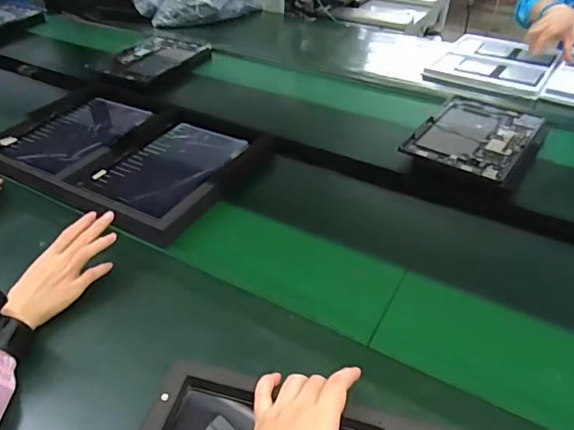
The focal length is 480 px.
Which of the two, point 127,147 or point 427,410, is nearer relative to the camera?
point 427,410

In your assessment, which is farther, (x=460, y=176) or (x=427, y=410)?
(x=460, y=176)

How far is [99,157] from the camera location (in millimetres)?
748

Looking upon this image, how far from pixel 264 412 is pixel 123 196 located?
39.6cm

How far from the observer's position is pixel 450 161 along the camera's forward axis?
77.6 centimetres

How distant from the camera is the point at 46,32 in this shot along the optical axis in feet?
4.056

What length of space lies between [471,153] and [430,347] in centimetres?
37.1

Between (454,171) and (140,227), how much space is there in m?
0.483

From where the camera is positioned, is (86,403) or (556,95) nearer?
(86,403)

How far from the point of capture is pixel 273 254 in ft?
2.015

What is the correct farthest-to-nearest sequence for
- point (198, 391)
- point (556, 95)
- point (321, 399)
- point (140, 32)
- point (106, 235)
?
1. point (140, 32)
2. point (556, 95)
3. point (106, 235)
4. point (198, 391)
5. point (321, 399)

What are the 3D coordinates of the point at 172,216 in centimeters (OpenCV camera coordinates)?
(-15.5, 0.3, 63.5)

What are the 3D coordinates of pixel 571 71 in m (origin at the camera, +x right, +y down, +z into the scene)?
(0.613, -0.310, 1.085)

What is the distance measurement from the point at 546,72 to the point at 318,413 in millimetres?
1012

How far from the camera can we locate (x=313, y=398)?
0.411m

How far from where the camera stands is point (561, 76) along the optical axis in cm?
107.4

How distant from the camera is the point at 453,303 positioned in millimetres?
602

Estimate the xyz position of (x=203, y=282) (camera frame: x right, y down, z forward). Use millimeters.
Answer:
(-101, 80, 568)

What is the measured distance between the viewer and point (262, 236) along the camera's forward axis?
2.103ft

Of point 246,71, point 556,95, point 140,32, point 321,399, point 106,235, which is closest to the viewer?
point 321,399

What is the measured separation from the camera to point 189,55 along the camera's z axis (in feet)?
3.656

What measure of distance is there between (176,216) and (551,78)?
890 mm

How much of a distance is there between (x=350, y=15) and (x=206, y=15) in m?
0.508
